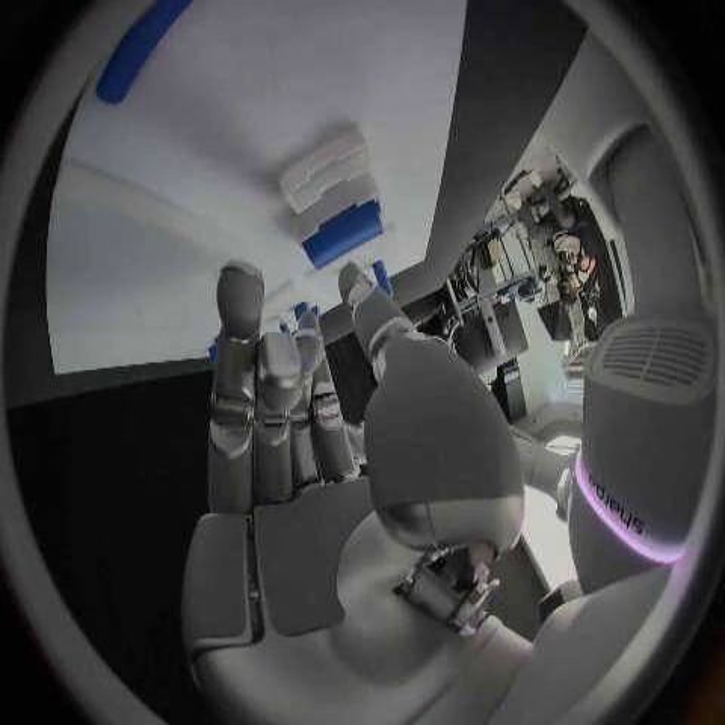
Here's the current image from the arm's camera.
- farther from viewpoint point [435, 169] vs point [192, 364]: Point [192, 364]
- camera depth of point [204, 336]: 23.2 cm
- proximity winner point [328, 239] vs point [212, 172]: Point [212, 172]
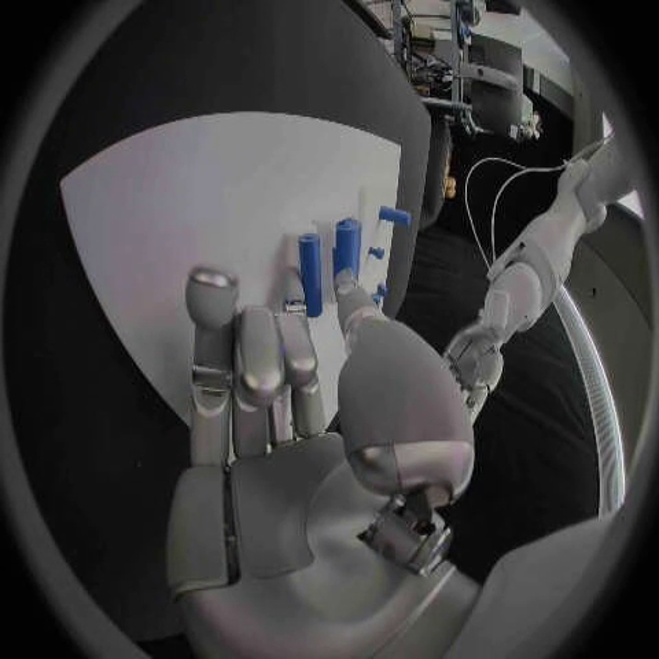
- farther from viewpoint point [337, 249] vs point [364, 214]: Point [364, 214]
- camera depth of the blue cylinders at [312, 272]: 13.3 cm
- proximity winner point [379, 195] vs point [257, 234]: Point [257, 234]
